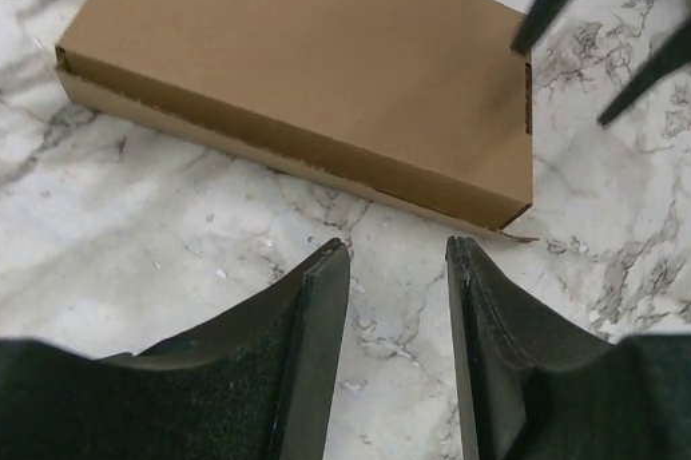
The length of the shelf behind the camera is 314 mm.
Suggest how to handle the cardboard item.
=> Grip it gently to avoid crushing it.
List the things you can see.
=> A flat brown cardboard box, a marble-patterned surface, dark gripper fingers and two dark pointed tips at the upper right.
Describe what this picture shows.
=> A flat brown cardboard box lies on a white and grey marbled surface, with a dark gripper's fingers in front of it and two dark, blurry tips reaching in from the upper right.
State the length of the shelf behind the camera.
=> 314 mm
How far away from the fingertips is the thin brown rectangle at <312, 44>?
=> 12.1 cm
